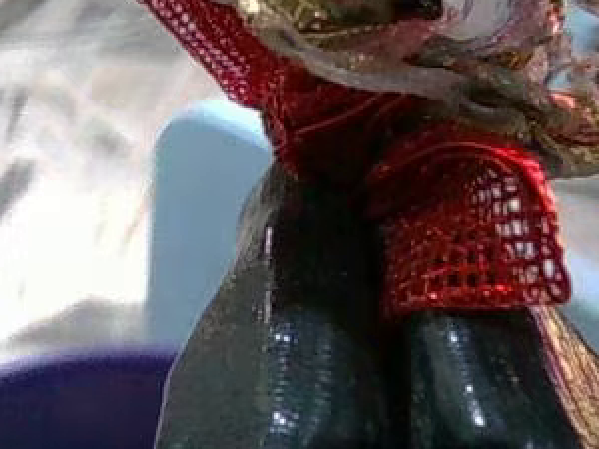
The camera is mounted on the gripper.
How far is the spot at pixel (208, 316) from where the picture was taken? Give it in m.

Around 0.072 m.

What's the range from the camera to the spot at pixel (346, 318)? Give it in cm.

Looks like 6.3 cm.

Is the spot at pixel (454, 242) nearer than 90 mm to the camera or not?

yes

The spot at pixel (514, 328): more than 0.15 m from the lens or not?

no

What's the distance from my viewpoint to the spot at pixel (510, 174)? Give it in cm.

6.9 cm, roughly.

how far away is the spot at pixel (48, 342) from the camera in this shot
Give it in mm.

1044 mm from the camera.

